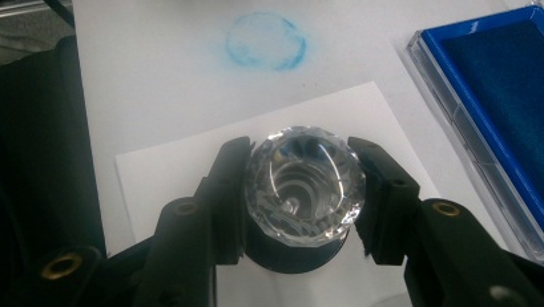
* **true distance pixel [80, 168] to pixel [7, 12]:** 1.207 m
* **camera range to pixel [7, 93]:** 0.214 m
* **closest between pixel [286, 100] and pixel [7, 12]:** Pixel [286, 100]
* **straight-line distance pixel [286, 100] to pixel [21, 17]:** 1.237 m
* **range pixel [8, 161] to pixel [325, 67]:** 0.206 m
* **pixel [21, 17] depth from viewpoint:** 0.966 m
* **camera depth of pixel [80, 168]:** 0.172 m
